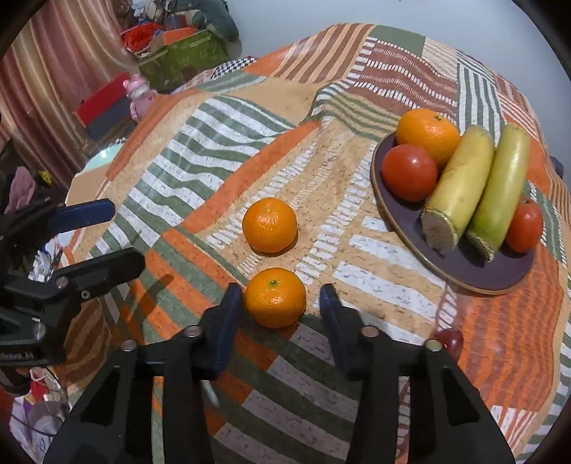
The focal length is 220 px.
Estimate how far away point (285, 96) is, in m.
0.270
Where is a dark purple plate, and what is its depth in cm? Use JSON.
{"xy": [463, 266], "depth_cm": 11.6}
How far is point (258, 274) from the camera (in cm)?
11.9
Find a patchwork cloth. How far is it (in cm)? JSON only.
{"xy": [294, 126], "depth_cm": 23.5}
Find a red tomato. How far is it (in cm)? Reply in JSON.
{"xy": [409, 171], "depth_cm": 13.4}
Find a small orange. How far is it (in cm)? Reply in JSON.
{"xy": [274, 297], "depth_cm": 10.7}
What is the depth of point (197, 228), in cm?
16.1
